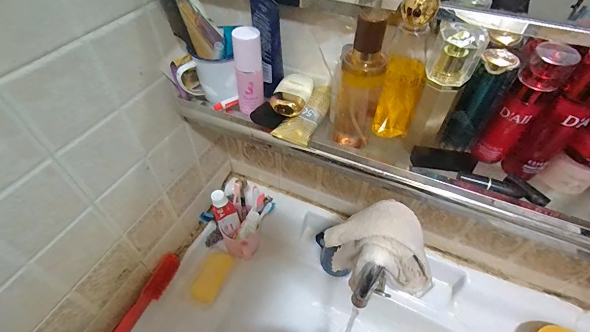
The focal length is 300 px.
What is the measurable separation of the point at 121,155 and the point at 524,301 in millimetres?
780

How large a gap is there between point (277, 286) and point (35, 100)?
574 mm

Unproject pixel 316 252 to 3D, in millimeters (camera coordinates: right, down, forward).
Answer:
(52, 211, 745)

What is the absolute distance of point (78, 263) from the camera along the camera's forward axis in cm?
44.6

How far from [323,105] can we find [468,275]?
1.587ft

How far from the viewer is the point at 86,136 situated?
0.394 meters

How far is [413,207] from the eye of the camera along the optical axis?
596mm

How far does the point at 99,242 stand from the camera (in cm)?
47.1

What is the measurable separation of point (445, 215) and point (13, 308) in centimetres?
67.2

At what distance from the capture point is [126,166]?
470 mm

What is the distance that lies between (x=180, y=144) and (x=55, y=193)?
21.4cm

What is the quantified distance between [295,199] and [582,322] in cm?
60.1

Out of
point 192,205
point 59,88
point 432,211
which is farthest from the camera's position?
point 192,205

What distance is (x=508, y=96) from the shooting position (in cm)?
33.8

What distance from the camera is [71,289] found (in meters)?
0.451

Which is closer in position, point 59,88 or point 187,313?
point 59,88

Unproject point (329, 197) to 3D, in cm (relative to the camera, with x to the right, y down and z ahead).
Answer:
(7.8, 7.2, 69.4)

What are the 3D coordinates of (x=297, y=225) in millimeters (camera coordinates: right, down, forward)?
(5, 143, 735)

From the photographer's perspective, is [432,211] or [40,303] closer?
[40,303]

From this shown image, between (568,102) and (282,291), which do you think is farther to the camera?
(282,291)

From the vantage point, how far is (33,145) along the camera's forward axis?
339mm

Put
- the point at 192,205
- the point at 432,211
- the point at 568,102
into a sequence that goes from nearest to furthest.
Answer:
the point at 568,102 → the point at 432,211 → the point at 192,205

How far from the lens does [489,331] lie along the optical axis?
0.600m
